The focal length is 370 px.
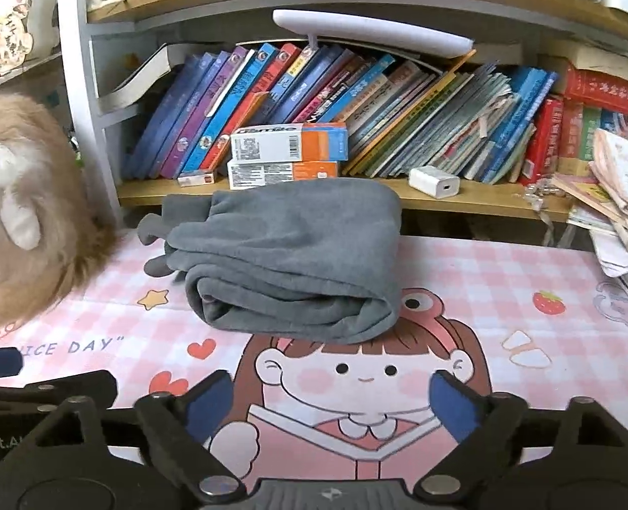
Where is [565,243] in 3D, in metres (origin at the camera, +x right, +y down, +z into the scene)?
(0.341, -0.023, 0.433)

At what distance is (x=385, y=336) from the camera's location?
0.302m

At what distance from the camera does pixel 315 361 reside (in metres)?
0.282

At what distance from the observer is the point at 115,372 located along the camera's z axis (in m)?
0.273

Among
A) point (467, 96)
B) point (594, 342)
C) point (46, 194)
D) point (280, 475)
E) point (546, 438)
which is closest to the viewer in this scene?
point (546, 438)

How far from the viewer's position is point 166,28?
600 millimetres

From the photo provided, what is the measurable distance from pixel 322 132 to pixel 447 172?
18.4 cm

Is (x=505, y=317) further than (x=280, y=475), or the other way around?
(x=505, y=317)

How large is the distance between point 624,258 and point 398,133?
12.64 inches

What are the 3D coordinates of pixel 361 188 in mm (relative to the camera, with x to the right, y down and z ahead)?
(49, -69, 385)

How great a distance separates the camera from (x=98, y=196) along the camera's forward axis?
48.7cm

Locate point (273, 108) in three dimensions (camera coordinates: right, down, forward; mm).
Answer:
(-57, -202, 489)

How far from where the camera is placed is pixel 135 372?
27.3cm

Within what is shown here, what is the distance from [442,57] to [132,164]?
1.605 feet

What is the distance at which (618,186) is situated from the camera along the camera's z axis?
0.307 meters

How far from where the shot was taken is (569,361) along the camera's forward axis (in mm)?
256

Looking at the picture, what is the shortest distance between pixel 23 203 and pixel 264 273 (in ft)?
1.053

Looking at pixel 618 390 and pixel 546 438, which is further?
pixel 618 390

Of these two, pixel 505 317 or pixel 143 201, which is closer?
pixel 505 317

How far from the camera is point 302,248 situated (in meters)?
0.303

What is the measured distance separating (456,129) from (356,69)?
0.153m

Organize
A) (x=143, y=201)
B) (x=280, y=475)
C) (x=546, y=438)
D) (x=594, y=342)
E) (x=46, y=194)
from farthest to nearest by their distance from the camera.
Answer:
(x=143, y=201), (x=46, y=194), (x=594, y=342), (x=280, y=475), (x=546, y=438)

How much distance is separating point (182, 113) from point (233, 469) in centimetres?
48.1
